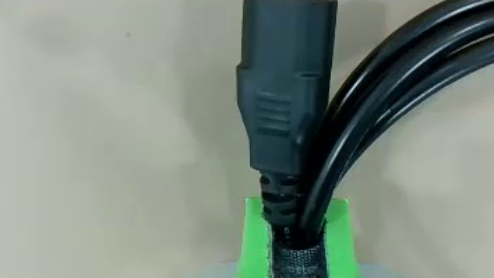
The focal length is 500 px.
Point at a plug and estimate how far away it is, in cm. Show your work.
Position in the image: (288, 83)
Endpoints: (238, 105), (324, 114)
Apparent size = sqrt((324 - 238)**2 + (114 - 105)**2) = 86 px
Real size ~ 2.1 cm
Depth = focal length * real size / apparent size = 500 * 2.1 / 86 = 12.2 cm
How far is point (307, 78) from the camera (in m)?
0.116
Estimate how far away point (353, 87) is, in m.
0.129
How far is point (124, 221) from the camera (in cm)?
19.4
